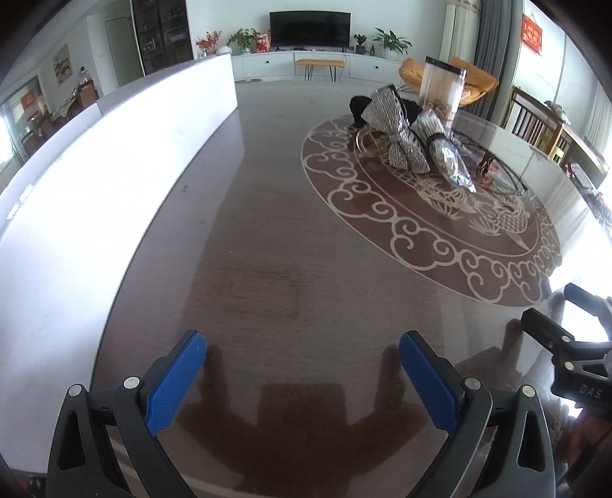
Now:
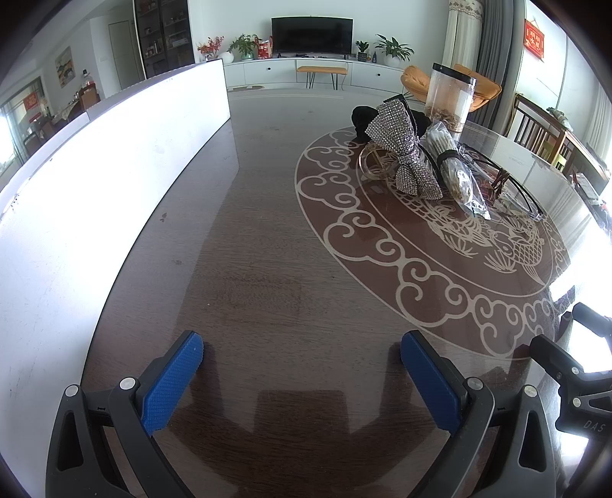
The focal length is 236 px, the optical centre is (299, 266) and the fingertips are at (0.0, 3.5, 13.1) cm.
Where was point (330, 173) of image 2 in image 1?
[332, 151]
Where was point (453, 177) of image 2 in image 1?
[440, 154]
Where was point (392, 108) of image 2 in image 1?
[384, 96]
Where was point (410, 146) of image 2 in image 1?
[400, 127]
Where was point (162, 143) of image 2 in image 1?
[176, 130]
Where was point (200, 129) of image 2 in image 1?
[212, 117]
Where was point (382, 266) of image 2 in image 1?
[377, 222]
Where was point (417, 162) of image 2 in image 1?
[406, 141]
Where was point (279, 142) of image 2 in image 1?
[285, 127]
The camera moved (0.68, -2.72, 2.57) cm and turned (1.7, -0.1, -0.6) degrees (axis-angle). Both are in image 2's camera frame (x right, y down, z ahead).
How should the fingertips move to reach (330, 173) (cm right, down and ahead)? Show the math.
In image 1: (332, 151)
Lens distortion: too large to triangulate
Depth ≈ 20.2 cm
Right of the camera ≈ 2.8 cm
Down from the camera ≈ -8.4 cm
Offset = (right, down, depth) − fingertips = (2.8, -8.4, 20.2) − (0.0, 3.5, 13.1) = (2.8, -11.9, 7.1) cm
Between the fingers? no
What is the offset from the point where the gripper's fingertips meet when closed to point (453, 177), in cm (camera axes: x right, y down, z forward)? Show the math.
In image 1: (440, 154)
Lens distortion: too large to triangulate
Depth ≈ 16.9 cm
Right of the camera ≈ 13.9 cm
Down from the camera ≈ -7.9 cm
Offset = (right, down, depth) − fingertips = (13.9, -7.9, 16.9) − (0.0, 3.5, 13.1) = (13.9, -11.4, 3.8) cm
Between the fingers? no
